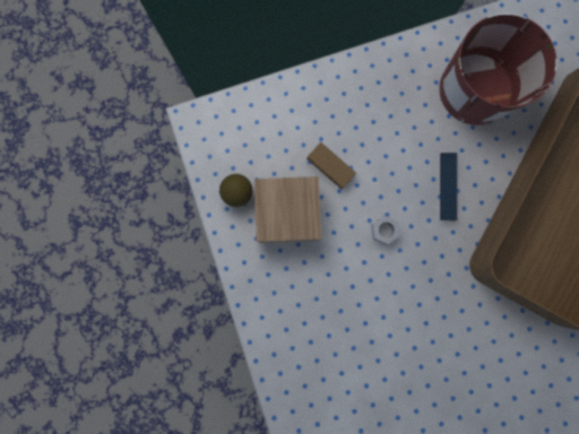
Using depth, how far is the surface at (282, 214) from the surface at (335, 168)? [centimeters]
10.0
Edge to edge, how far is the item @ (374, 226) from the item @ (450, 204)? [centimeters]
5.9
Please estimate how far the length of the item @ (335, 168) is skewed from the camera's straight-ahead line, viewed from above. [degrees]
48
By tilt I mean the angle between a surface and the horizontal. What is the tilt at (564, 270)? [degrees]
0
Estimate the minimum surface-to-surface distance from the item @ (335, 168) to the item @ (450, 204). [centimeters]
11.2
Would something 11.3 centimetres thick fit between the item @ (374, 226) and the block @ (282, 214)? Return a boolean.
False
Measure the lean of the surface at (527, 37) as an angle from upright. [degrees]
4
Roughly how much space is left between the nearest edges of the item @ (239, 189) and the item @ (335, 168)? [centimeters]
8.0
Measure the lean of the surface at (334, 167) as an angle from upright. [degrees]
90
